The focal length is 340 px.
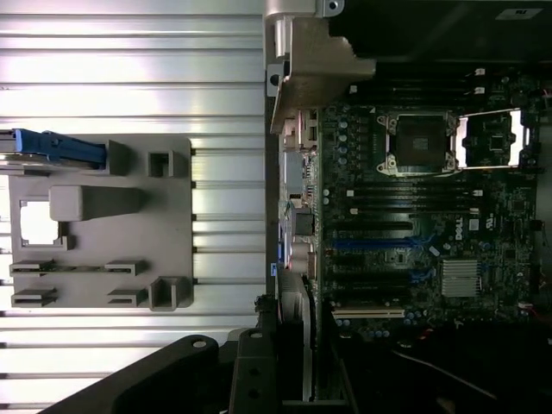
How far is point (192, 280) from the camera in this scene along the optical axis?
419 millimetres

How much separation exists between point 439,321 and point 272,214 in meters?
0.24

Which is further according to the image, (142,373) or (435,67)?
(435,67)

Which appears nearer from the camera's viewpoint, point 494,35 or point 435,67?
point 494,35

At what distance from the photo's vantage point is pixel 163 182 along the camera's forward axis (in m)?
0.41

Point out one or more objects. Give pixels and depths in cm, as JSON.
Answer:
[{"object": "green motherboard", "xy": [405, 216], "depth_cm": 39.8}]

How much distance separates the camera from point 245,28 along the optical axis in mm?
399

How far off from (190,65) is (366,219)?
10.93 inches

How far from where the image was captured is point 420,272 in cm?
40.3

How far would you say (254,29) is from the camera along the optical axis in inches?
15.70

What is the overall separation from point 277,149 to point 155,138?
0.15 meters

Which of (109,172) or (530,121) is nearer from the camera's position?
(109,172)

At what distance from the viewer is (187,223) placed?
41.2 centimetres

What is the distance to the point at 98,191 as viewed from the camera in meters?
0.30

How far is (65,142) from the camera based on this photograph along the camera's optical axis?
29.6 cm

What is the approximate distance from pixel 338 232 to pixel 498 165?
0.20 meters

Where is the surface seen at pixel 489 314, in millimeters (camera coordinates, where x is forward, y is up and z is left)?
(408, -125, -260)

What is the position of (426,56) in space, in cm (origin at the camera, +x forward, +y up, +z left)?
(37.5, 17.2, -16.9)
